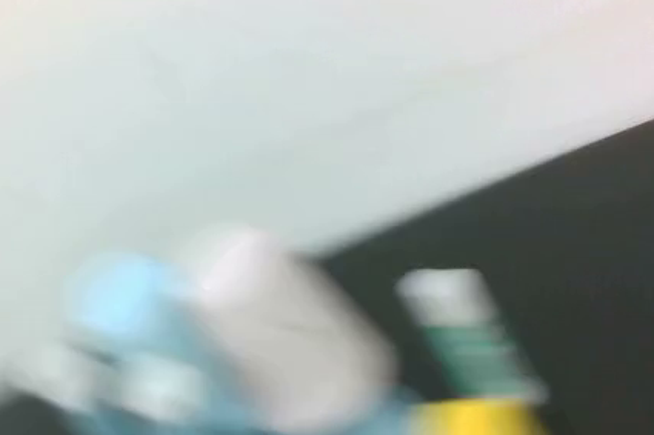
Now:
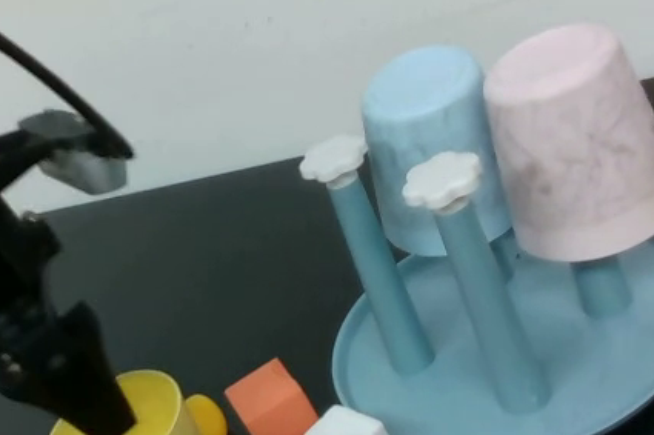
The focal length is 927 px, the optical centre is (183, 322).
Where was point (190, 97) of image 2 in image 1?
out of view
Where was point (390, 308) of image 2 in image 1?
out of view
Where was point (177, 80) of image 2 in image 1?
out of view
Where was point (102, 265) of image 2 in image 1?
out of view
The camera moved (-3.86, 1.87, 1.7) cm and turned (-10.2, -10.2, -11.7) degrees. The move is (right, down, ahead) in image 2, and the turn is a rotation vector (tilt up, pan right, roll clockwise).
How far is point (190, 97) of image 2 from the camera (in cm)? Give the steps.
Match in image 1: out of view, so can't triangulate
Depth ≈ 69.3 cm
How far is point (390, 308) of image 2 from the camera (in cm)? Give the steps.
Match in image 1: out of view, so can't triangulate
Depth ≈ 42.7 cm
